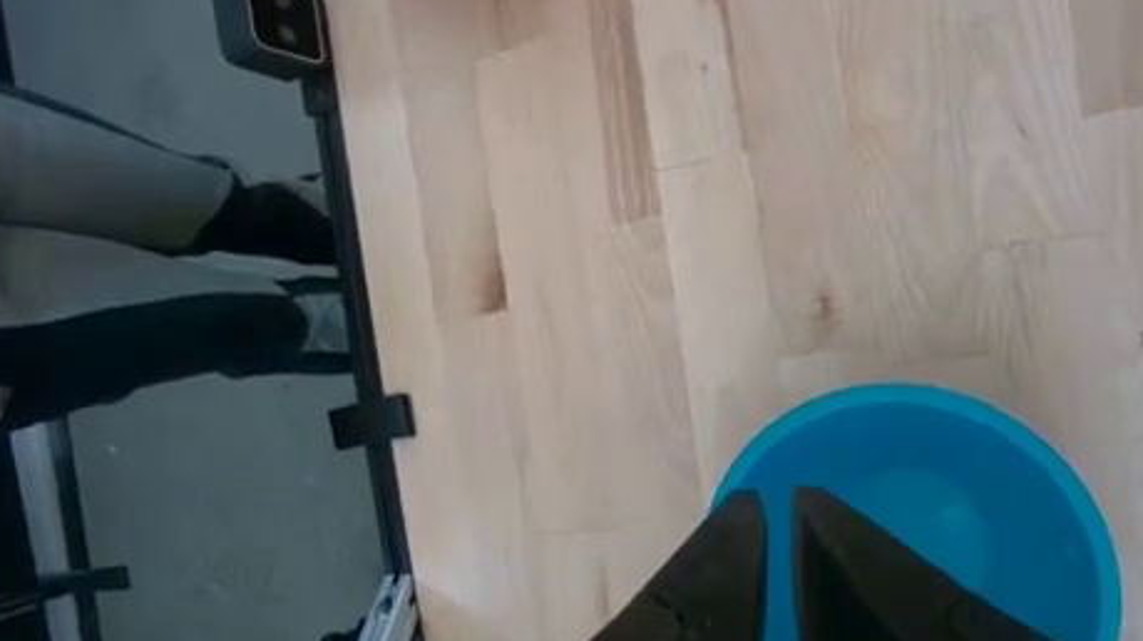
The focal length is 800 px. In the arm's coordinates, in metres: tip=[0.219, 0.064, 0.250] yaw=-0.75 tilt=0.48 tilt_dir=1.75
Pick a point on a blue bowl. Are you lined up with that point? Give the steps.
Blue bowl: at (915, 450)
Spot straight below the gripper: (928, 393)
Gap right in the picture: about -0.008 m
Gap up in the picture: about -0.028 m
Picture right, in the arm's axes = (cos(yaw), sin(yaw)) = (cos(-0.75), sin(-0.75)) = (0.732, -0.682)
Picture up, in the arm's axes = (-sin(yaw), cos(yaw)) = (0.682, 0.732)
Move = gap right * picture right + gap up * picture up = -0.008 * (0.732, -0.682) + (-0.028) * (0.682, 0.732) = (-0.025, -0.015) m
New position = tip + move = (0.219, 0.064) + (-0.025, -0.015) = (0.194, 0.049) m
Length of the move = sqrt((-0.025)^2 + (-0.015)^2) = 0.029 m
Lined up (within 0.02 m)? 0.029 >= 0.02, so no
